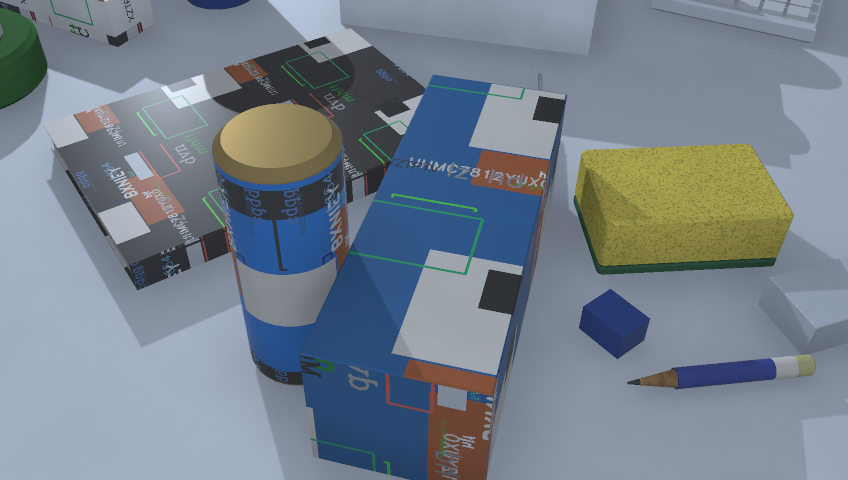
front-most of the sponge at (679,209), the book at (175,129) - the sponge
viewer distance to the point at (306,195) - 335mm
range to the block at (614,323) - 426mm
